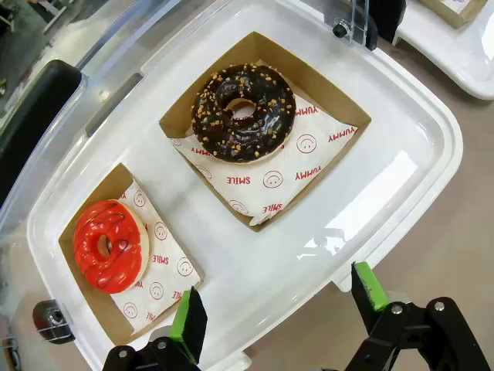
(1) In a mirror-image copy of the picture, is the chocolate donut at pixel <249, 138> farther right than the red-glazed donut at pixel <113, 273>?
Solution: no
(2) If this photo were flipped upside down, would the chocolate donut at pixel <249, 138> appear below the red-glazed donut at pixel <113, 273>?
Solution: yes
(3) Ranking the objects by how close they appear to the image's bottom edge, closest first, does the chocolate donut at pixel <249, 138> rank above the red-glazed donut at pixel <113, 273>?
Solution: no
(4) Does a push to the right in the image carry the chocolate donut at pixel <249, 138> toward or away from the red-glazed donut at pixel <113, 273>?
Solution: away from
